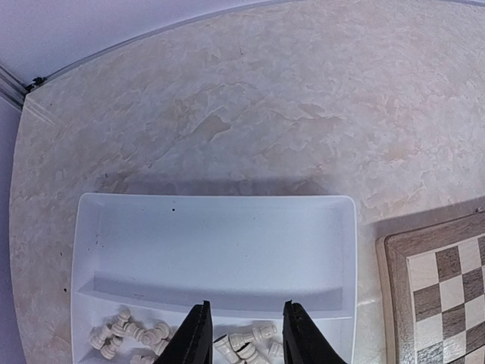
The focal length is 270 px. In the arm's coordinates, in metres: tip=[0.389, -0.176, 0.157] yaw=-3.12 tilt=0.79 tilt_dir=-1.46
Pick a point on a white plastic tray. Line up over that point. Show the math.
White plastic tray: at (154, 255)
Where the gripper would land: (261, 288)
Gap right in the picture ≈ -0.105 m
Gap up in the picture ≈ 0.031 m
Picture right, in the arm's axes = (cos(yaw), sin(yaw)) = (cos(-3.12), sin(-3.12)) = (-1.000, -0.022)
Picture up, in the arm's axes = (-sin(yaw), cos(yaw)) = (0.022, -1.000)
Move = gap right * picture right + gap up * picture up = -0.105 * (-1.000, -0.022) + 0.031 * (0.022, -1.000) = (0.106, -0.029) m
New position = tip + move = (0.389, -0.176) + (0.106, -0.029) = (0.495, -0.205) m
Distance to move = sqrt(0.106^2 + (-0.029)^2) = 0.110 m
Lined up before moving (within 0.02 m)? 0.110 >= 0.02, so no
